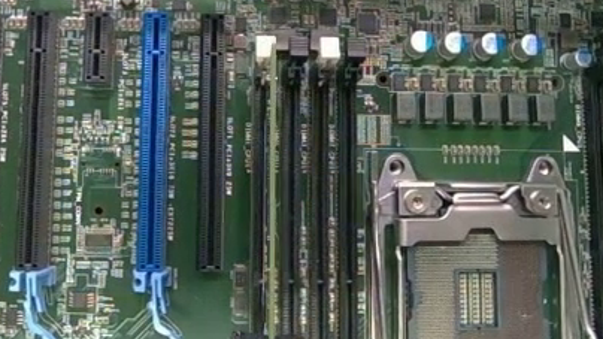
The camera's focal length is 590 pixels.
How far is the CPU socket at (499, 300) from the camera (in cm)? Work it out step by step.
True span ≈ 8.0 cm
Endpoints: (367, 297), (585, 302)
Span in pixels = √((585 − 367)² + (302 − 297)²) = 218 px
Depth = focal length × true span ÷ span in pixels = 590 × 8.0 ÷ 218 = 21.7 cm
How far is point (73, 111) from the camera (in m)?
0.213
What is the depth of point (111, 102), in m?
0.214
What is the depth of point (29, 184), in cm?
20.7
